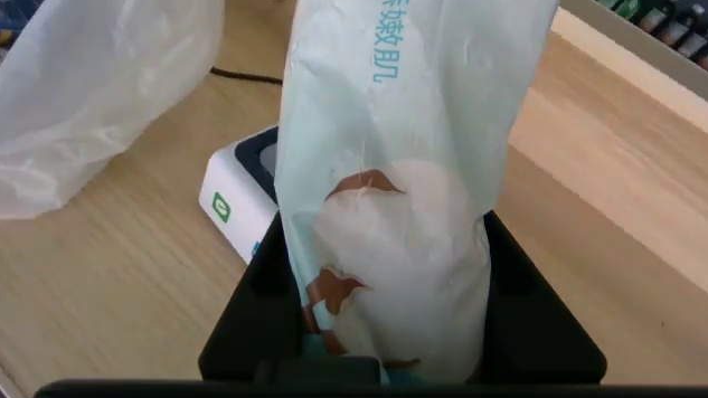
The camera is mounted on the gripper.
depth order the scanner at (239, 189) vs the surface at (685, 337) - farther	the surface at (685, 337)
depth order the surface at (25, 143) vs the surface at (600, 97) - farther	the surface at (600, 97)
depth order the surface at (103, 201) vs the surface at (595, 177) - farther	the surface at (595, 177)
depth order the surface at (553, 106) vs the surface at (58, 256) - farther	the surface at (553, 106)
